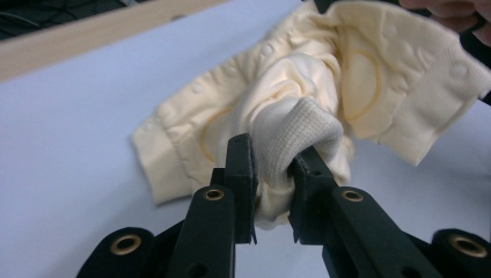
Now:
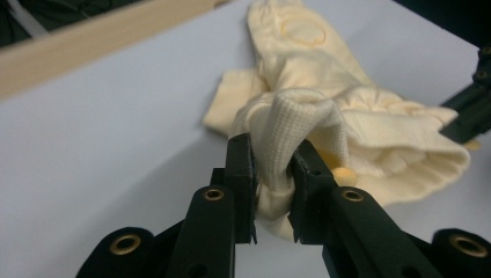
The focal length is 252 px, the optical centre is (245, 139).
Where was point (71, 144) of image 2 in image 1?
[28, 145]
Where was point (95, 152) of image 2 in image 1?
[53, 152]
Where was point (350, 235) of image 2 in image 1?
on the gripper
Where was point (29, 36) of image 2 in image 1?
out of view
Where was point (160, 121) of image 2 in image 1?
[117, 123]
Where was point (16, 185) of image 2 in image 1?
out of view
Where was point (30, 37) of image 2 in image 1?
out of view
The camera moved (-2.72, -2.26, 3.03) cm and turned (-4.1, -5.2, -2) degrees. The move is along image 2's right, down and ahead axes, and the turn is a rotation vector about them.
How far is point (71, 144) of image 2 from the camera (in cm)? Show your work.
In image 1: (28, 145)
Lens distortion: small
Without the rotation = (28, 145) rotated by (4.1, 5.2, 2) degrees = (65, 120)
Parallax in y = 120 - 144 = -24 px
Pixels from centre = 120 - 139 = -19 px
Depth = (focal length * move down - pixels from centre * move ahead) / parallax = (252 * (-2.26) - (-19) * 3.03) / (-24) = (-569.52 - (-57.57)) / (-24) = -511.95 / (-24) = 21.3 cm
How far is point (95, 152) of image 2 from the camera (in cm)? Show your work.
In image 1: (53, 152)
Lens distortion: small
Without the rotation = (53, 152) rotated by (4.1, 5.2, 2) degrees = (87, 128)
Parallax in y = 128 - 152 = -24 px
Pixels from centre = 128 - 139 = -11 px
Depth = (focal length * move down - pixels from centre * move ahead) / parallax = (252 * (-2.26) - (-11) * 3.03) / (-24) = (-569.52 - (-33.33)) / (-24) = -536.19 / (-24) = 22.3 cm
